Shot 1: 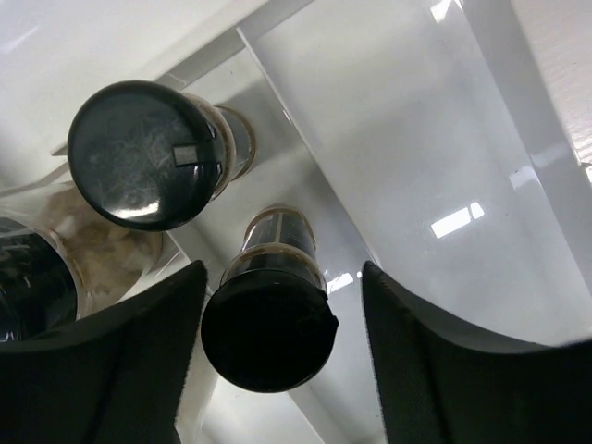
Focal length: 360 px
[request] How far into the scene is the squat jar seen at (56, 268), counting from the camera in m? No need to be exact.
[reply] From the viewpoint of this photo, the squat jar seen at (56, 268) is 0.12 metres away.
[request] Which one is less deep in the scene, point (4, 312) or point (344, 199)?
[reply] Between point (4, 312) and point (344, 199), the lens is nearest to point (4, 312).
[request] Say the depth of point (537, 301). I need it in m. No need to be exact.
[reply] The z-distance from the camera to point (537, 301) is 0.22 metres.
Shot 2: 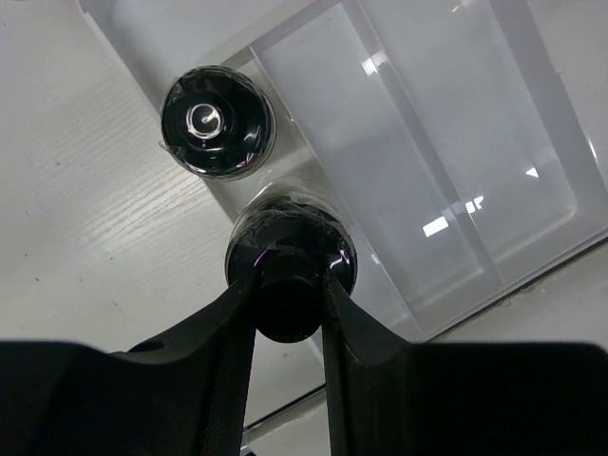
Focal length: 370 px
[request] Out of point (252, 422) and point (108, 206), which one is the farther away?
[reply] From the camera's viewpoint, the farther of point (252, 422) and point (108, 206) is point (252, 422).
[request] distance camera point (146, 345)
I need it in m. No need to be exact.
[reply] The distance between the lens and point (146, 345) is 0.08 metres.
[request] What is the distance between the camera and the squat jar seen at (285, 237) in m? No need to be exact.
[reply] The squat jar seen at (285, 237) is at a depth of 0.16 metres.
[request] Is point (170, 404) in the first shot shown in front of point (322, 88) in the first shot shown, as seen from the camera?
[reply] Yes.
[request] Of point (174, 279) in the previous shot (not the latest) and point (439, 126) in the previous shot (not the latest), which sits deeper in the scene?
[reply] Checking point (174, 279) in the previous shot (not the latest) against point (439, 126) in the previous shot (not the latest), the farther from the camera turns out to be point (439, 126) in the previous shot (not the latest).
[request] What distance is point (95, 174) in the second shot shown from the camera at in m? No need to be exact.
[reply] The photo places point (95, 174) in the second shot shown at a depth of 0.30 metres.
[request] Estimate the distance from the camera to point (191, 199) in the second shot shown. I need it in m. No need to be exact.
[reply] Looking through the camera, point (191, 199) in the second shot shown is about 0.31 metres away.
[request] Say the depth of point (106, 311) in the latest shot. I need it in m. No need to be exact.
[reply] The camera depth at point (106, 311) in the latest shot is 0.33 metres.
